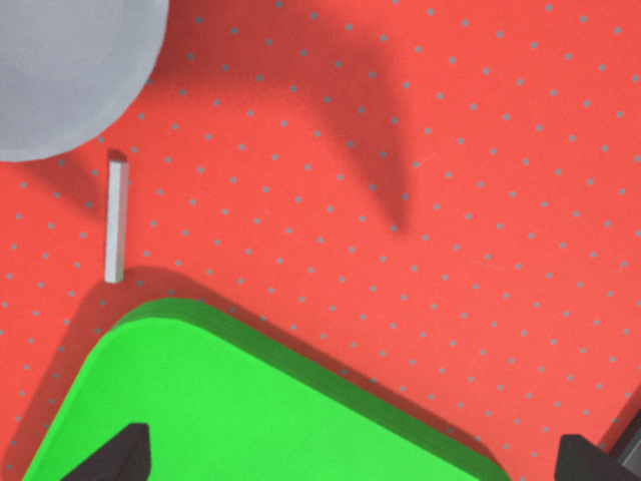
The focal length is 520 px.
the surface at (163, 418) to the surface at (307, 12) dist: 146 millimetres
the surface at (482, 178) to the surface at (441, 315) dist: 48 millimetres
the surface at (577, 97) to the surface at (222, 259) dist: 124 millimetres
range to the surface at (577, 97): 159 millimetres
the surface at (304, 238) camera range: 173 millimetres
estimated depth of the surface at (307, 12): 155 millimetres
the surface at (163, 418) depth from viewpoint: 188 millimetres
